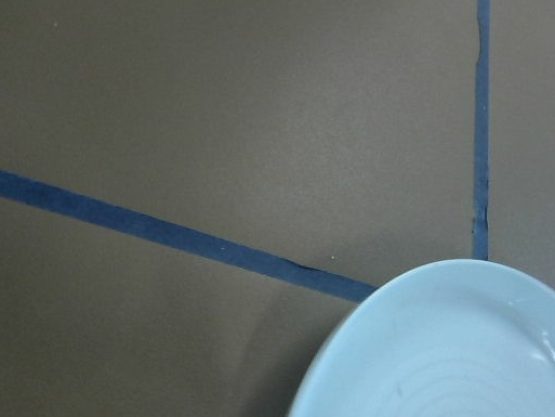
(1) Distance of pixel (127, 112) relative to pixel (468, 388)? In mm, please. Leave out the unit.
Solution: 191
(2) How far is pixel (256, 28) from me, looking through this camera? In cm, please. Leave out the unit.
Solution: 25.9
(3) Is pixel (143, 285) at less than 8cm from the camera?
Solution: Nope
